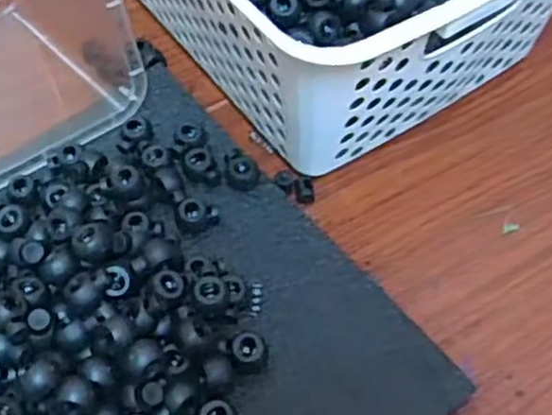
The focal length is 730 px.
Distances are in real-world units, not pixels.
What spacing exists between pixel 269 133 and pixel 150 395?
6.26 inches

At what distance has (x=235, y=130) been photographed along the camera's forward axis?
1.391ft

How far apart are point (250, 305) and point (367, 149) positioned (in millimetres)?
113

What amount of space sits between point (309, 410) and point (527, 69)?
24.9cm

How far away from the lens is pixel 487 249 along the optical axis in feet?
1.270

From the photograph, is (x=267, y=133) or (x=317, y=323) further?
(x=267, y=133)

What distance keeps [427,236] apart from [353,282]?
0.052 m

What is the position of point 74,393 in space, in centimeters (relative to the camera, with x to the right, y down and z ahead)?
(-8.4, 7.7, 29.9)

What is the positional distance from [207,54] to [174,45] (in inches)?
1.73

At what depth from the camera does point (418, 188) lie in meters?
0.404

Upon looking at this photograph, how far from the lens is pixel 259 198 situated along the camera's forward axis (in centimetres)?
38.8

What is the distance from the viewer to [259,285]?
35.7 centimetres

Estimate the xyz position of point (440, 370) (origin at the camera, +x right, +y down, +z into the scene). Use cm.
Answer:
(7.2, 7.2, 34.2)

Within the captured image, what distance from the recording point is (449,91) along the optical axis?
15.82 inches

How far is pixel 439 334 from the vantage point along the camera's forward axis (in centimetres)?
36.0

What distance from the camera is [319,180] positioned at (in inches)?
16.10

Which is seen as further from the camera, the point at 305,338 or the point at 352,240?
the point at 352,240

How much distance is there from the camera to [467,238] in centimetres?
38.8

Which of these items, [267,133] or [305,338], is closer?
[305,338]

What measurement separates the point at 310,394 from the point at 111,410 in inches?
3.46

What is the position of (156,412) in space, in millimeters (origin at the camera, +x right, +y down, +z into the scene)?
(-51, 87, 312)
